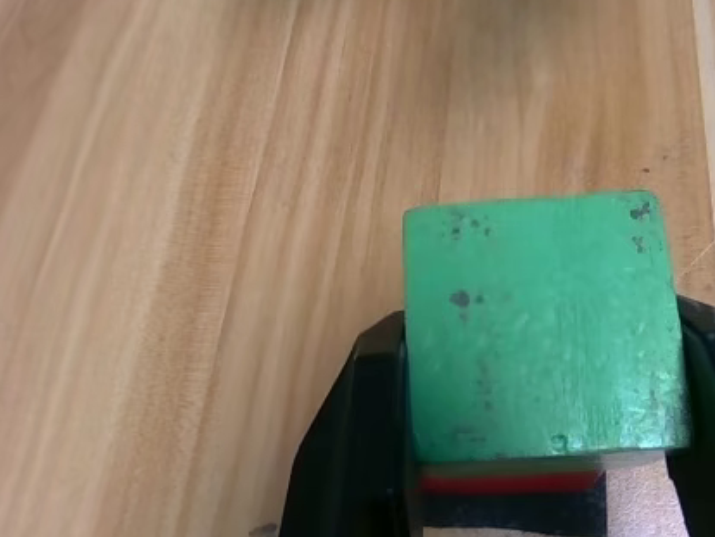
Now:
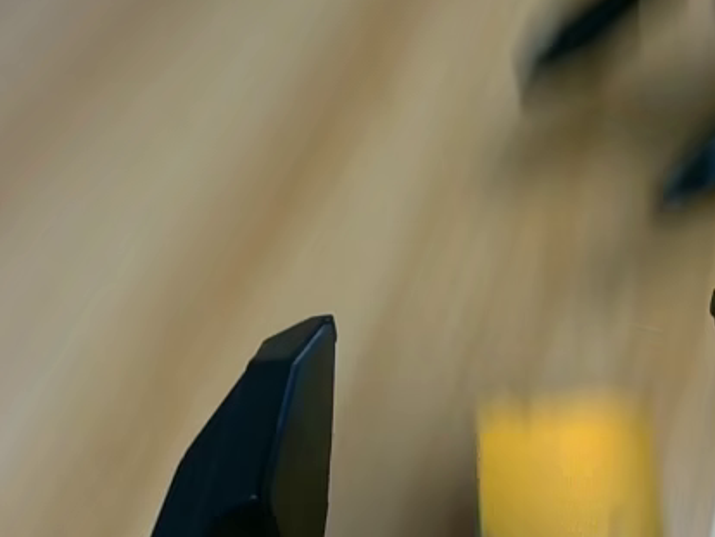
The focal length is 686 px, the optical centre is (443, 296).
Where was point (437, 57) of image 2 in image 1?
out of view
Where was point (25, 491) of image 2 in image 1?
out of view
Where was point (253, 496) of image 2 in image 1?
on the gripper
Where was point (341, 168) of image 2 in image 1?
[141, 0]
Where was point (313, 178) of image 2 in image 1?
[104, 19]
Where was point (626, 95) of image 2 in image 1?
out of view
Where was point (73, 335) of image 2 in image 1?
out of view
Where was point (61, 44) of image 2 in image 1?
out of view
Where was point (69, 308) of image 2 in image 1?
out of view
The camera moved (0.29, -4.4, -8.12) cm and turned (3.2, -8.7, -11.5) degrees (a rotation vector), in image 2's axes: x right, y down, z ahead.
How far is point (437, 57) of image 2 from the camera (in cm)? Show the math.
Same point in image 1: out of view, so can't triangulate
Depth ≈ 37.6 cm
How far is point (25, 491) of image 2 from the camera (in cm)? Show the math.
Same point in image 1: out of view, so can't triangulate
Depth ≈ 27.7 cm
